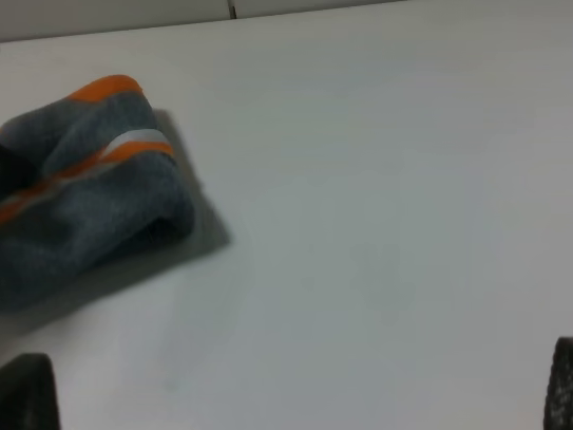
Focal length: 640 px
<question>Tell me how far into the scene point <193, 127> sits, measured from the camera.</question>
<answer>Maybe 22.7 inches.</answer>
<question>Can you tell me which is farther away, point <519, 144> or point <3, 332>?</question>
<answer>That's point <519, 144>.</answer>
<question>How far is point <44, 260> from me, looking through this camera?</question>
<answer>17.3 inches or so.</answer>
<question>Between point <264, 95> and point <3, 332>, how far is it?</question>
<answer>It's about 11.8 inches.</answer>
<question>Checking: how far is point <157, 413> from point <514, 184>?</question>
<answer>The distance is about 12.0 inches.</answer>
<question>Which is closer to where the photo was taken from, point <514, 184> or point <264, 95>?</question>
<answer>Point <514, 184>, I think.</answer>
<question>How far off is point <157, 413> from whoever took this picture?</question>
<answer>Approximately 15.5 inches.</answer>
